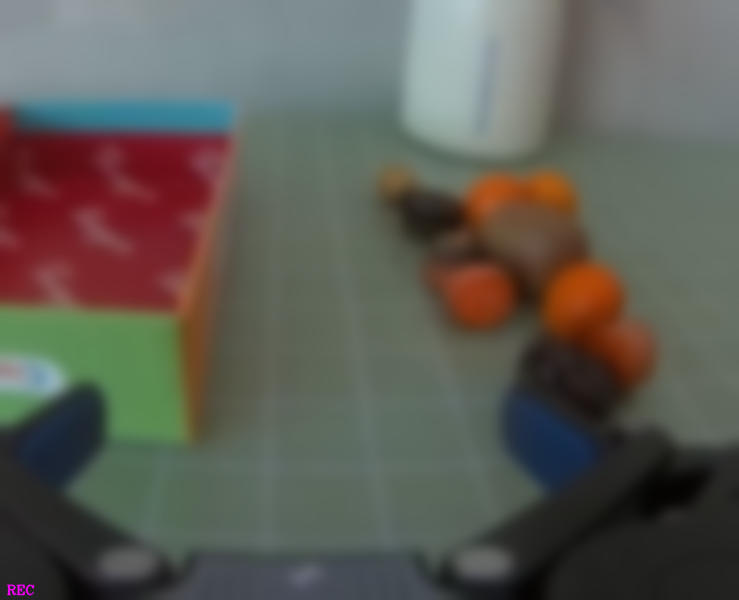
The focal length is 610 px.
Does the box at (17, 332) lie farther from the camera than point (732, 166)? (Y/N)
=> N
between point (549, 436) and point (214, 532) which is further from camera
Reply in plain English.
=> Of point (549, 436) and point (214, 532), the one farther from the camera is point (214, 532).
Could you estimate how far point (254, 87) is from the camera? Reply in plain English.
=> From the lens, point (254, 87) is about 54.3 cm away.
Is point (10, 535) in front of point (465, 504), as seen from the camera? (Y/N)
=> Y
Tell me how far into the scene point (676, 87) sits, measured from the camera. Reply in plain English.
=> The z-distance from the camera to point (676, 87) is 57.8 cm.
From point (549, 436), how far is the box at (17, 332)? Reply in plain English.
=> A string stretched from point (549, 436) to the box at (17, 332) would measure 15.4 cm.
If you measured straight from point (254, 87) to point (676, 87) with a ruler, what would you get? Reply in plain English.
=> distance from point (254, 87) to point (676, 87) is roughly 45.5 cm
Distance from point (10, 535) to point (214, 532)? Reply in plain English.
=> The segment joining point (214, 532) and point (10, 535) has a length of 12.3 cm.
